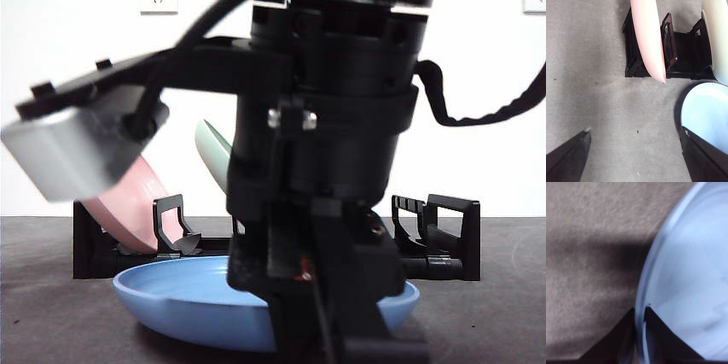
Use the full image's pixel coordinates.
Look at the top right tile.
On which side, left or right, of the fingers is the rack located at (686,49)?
Right
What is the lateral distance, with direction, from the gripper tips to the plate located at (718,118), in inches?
Right 7.3 inches
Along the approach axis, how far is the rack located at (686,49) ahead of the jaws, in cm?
31.6 centimeters
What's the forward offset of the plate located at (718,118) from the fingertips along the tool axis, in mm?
240 millimeters
